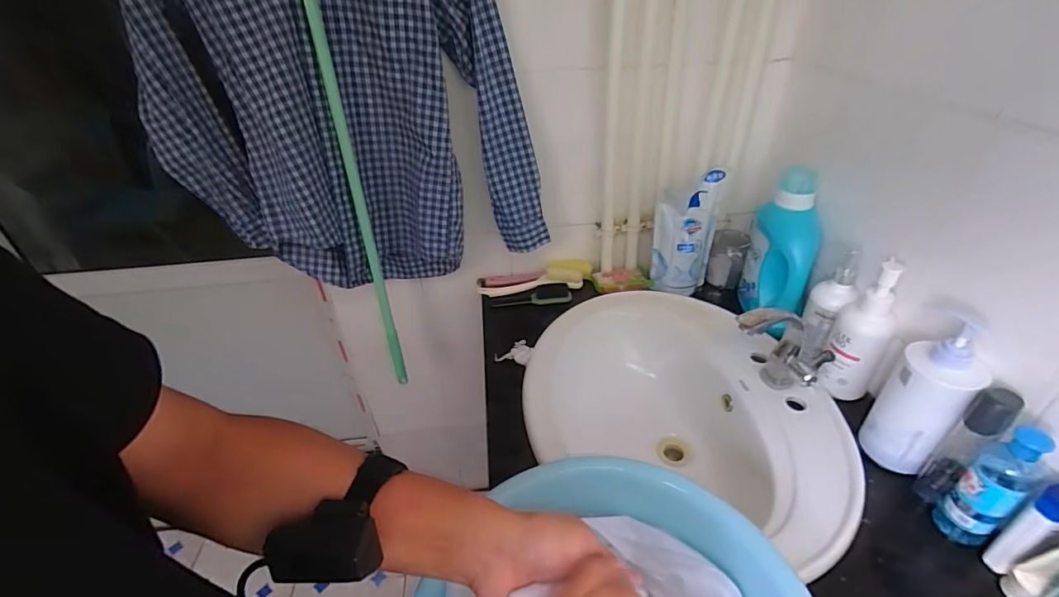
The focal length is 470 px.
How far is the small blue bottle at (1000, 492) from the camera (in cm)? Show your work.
Opposite edges: (1047, 432), (945, 536)
True size parallel to the image plane ≈ 16.0 cm
Size in pixels = √((1047 - 945)² + (536 - 432)²) = 146 px
Distance from the camera = focal length × true size / size in pixels = 470 × 16.0 / 146 = 51.5 cm
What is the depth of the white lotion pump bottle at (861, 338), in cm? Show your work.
Opposite edges: (897, 259), (831, 396)
True size parallel to the image plane ≈ 21.6 cm
Size in pixels = √((897 - 831)² + (396 - 259)²) = 152 px
Distance from the camera = focal length × true size / size in pixels = 470 × 21.6 / 152 = 66.8 cm
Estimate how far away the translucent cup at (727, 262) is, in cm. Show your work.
Opposite edges: (734, 229), (718, 288)
True size parallel to the image plane ≈ 12.5 cm
Size in pixels = √((734 - 718)² + (288 - 229)²) = 61 px
Distance from the camera = focal length × true size / size in pixels = 470 × 12.5 / 61 = 96.3 cm
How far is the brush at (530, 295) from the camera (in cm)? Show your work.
Opposite edges: (482, 297), (575, 290)
True size parallel to the image plane ≈ 19.0 cm
Size in pixels = √((575 - 482)² + (297 - 290)²) = 93 px
Distance from the camera = focal length × true size / size in pixels = 470 × 19.0 / 93 = 96.0 cm
